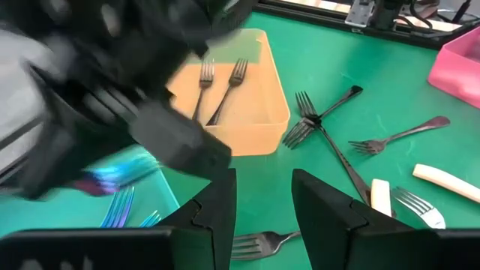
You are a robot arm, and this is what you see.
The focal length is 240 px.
range to the cream handle at (380,186) from gripper tips (m):
0.24
sideways and up-down end effector shift to the dark grey fork at (237,77) (m):
0.02 left, then 0.01 up
TCP line-up move for the blue fork at (121,205) (m):
0.15 left, then 0.11 down
the dark grey fork at (237,77) offset from the jaw tips along pointing direction (m):
0.35
depth of the blue fork at (121,205) (m):
0.27
fingertip-to-dark grey utensil at (372,146) distance (m):
0.29
